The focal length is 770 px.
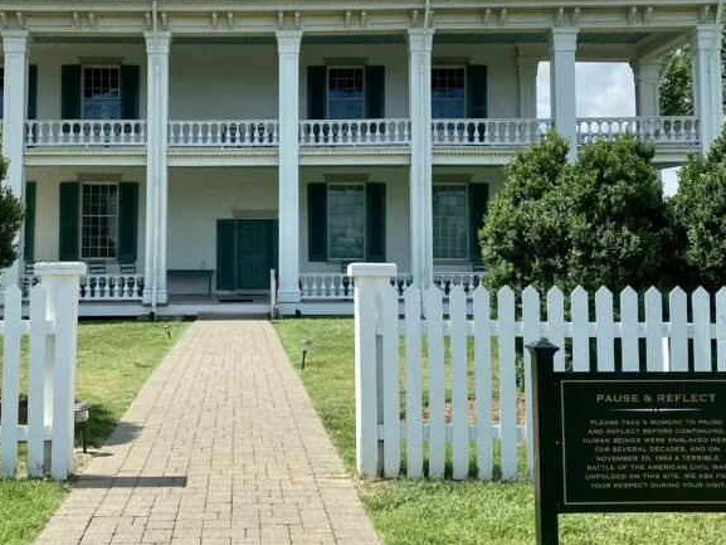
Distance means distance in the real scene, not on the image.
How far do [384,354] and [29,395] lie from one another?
242cm

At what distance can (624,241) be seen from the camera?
7801 millimetres

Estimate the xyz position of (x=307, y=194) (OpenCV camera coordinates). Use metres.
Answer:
(-1.53, -2.13, 20.98)

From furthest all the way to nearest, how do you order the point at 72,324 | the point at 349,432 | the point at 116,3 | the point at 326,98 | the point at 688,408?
the point at 326,98, the point at 116,3, the point at 349,432, the point at 72,324, the point at 688,408

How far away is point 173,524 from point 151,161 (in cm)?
1516

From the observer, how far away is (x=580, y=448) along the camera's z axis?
3.73 m

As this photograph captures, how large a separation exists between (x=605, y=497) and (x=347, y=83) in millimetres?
18849

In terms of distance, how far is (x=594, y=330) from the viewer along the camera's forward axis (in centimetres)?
558

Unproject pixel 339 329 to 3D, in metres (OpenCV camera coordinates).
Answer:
(-0.51, 1.11, 15.62)

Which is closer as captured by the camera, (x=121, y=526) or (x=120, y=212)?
(x=121, y=526)

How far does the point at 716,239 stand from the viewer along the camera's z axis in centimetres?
771

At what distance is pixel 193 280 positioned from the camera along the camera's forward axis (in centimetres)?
2096

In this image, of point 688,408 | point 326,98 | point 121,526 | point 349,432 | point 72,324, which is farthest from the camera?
point 326,98

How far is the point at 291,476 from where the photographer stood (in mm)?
5631

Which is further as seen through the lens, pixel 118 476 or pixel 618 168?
pixel 618 168

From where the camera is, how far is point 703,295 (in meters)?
5.37

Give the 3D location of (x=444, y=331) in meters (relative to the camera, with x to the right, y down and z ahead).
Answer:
(0.55, 0.40, 5.54)

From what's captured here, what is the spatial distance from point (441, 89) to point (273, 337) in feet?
33.8

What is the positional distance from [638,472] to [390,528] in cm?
149

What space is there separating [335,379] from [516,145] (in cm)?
1187

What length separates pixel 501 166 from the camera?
20357 mm

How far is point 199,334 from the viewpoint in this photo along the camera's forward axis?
1510 centimetres
